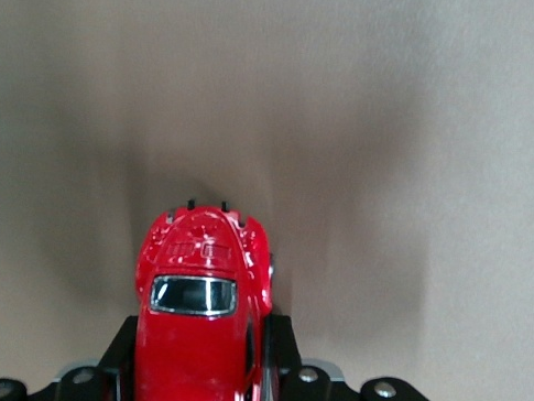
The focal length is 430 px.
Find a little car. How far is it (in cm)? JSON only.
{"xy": [204, 266], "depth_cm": 12.7}
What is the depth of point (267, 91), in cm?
13.9
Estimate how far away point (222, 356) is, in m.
0.123
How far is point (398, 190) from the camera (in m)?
0.138
